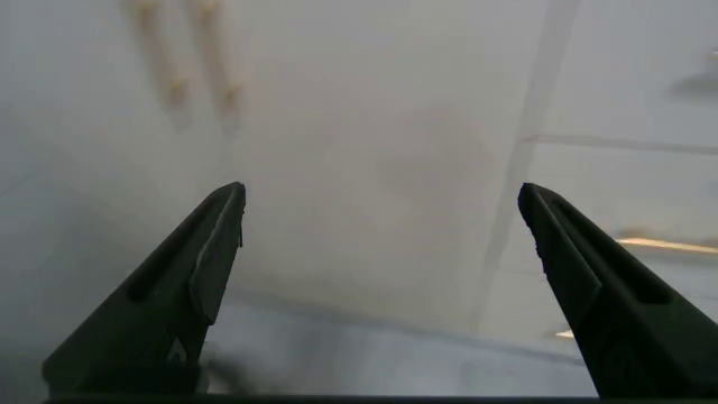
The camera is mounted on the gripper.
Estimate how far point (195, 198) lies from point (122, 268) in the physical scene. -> 41.5 cm
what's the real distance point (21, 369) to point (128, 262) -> 26.5 cm
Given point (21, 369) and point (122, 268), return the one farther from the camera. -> point (122, 268)
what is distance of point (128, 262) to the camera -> 87.7 cm
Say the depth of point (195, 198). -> 63.0 cm
